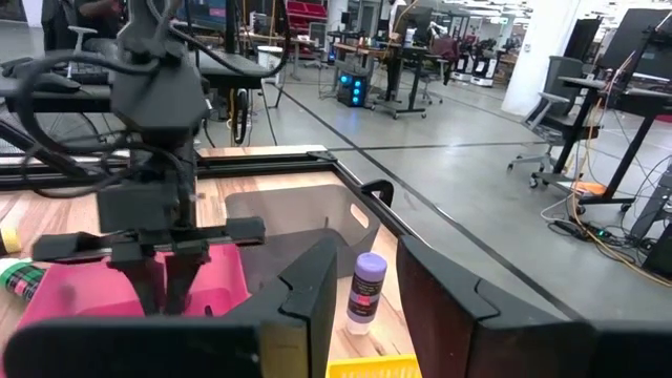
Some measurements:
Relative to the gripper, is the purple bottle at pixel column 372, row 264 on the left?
no
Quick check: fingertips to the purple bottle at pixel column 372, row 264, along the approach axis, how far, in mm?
215
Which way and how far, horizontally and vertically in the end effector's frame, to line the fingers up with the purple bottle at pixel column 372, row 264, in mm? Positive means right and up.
(27, -144)
